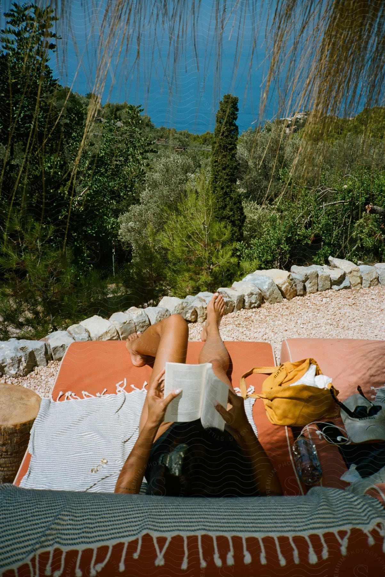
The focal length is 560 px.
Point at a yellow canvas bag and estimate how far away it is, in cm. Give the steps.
Position in the image: (289, 396)
Opposite edges: (242, 375), (336, 411)
Apparent size = sqrt((336 - 242)^2 + (411 - 375)^2) = 101 px
Real size: about 37.4 cm
Distance = focal length * real size / apparent size = 560 * 37.4 / 101 = 207.4 cm
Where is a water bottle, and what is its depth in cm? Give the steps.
Position in the image: (306, 461)
Opposite edges: (300, 436), (313, 484)
Apparent size = sqrt((313 - 300)^2 + (484 - 436)^2) = 50 px
Real size: about 16.3 cm
Distance = focal length * real size / apparent size = 560 * 16.3 / 50 = 182.6 cm
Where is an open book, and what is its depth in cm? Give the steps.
Position in the image: (195, 394)
Opposite edges: (168, 362), (223, 428)
Apparent size = sqrt((223 - 168)^2 + (428 - 362)^2) = 86 px
Real size: about 28.1 cm
Distance = focal length * real size / apparent size = 560 * 28.1 / 86 = 183.0 cm
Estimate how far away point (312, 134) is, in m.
1.599
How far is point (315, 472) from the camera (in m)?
1.789
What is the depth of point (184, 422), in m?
1.848
